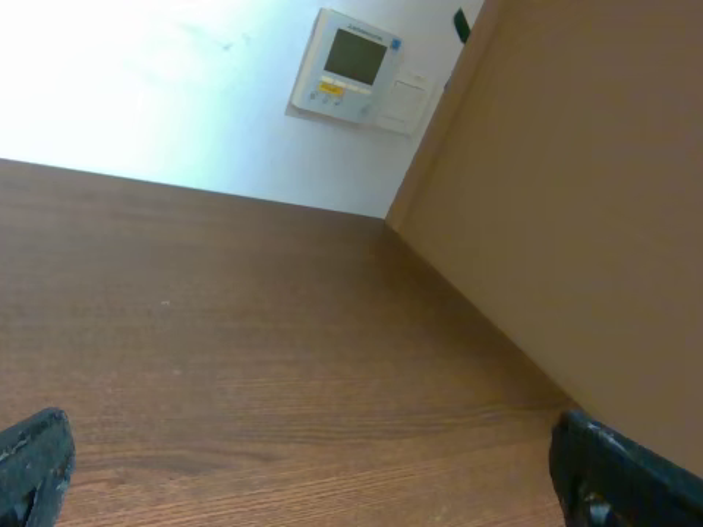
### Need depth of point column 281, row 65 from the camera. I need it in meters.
0.595

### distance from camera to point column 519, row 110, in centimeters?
64.4

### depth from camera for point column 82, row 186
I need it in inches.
20.3

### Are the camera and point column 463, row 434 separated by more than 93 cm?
No.

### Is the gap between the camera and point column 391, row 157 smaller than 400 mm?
No.

